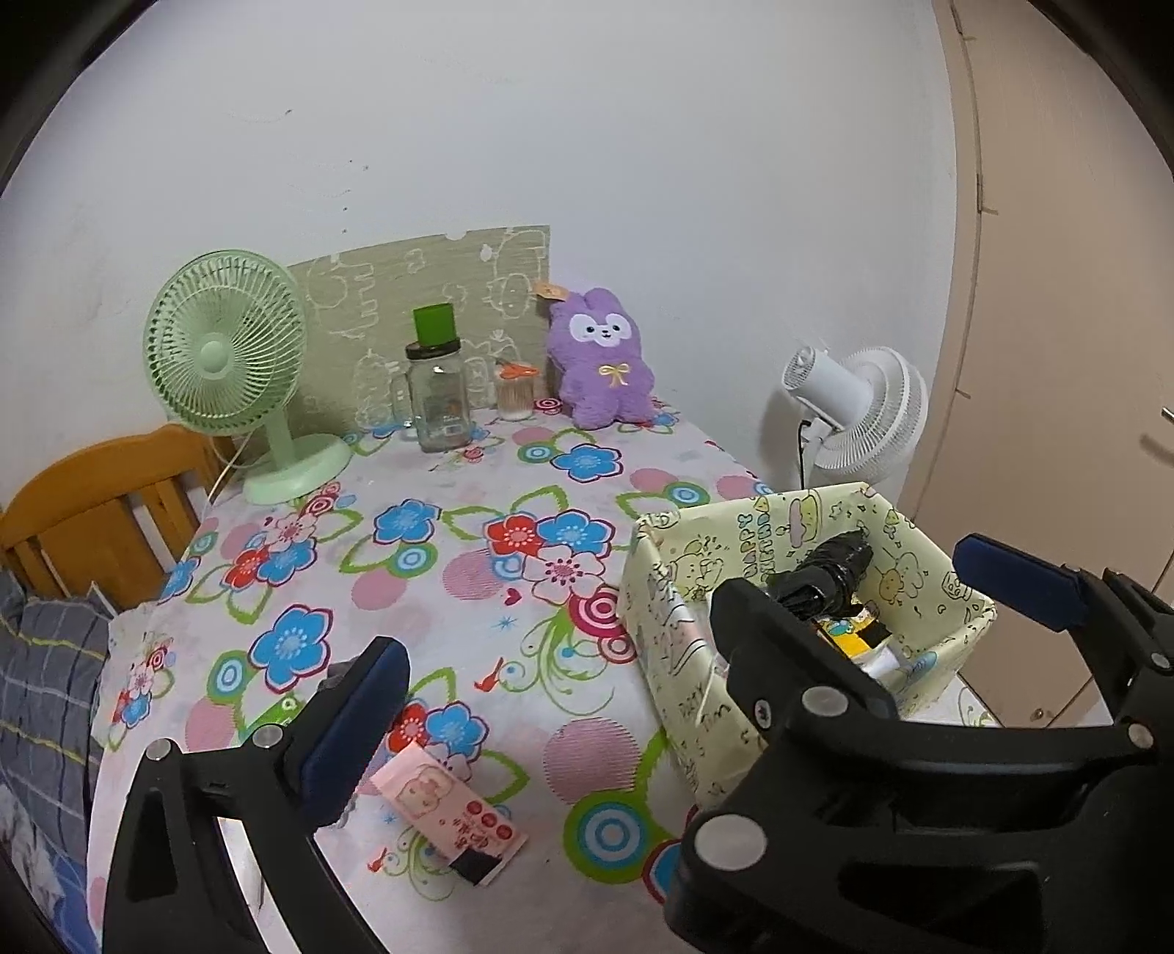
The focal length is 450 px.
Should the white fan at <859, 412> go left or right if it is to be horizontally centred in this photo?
Left
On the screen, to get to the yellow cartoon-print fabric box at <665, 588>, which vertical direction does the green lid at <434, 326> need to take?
Down
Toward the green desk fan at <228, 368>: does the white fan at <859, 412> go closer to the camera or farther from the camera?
Closer
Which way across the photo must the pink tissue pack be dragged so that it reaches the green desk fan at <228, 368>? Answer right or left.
Left
